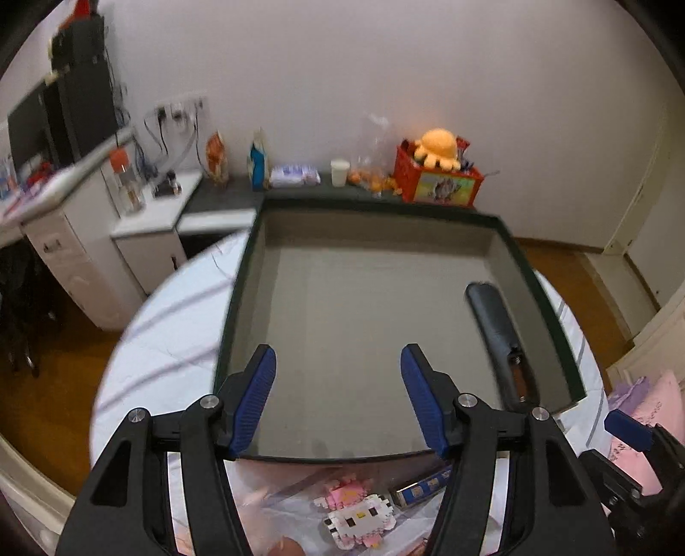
How much distance separates the camera from the point at (325, 190)? Tell me briefly.
Answer:
Looks like 96 centimeters.
Which one is less deep in the scene, the point at (510, 198) or the point at (458, 347)? Tell me briefly.
Answer:
The nearer one is the point at (458, 347).
how far is it the point at (538, 286) to the point at (377, 266)
Tell me briefly.
Answer:
The distance is about 18 centimeters.
Is the point at (538, 286) farther from the camera than the point at (332, 172), or is it the other way around? Tell me briefly.
Answer:
I think the point at (332, 172).
Which has more distance from the camera: the point at (463, 380) or the point at (377, 266)? Tell me briefly.
Answer:
The point at (377, 266) is further away.
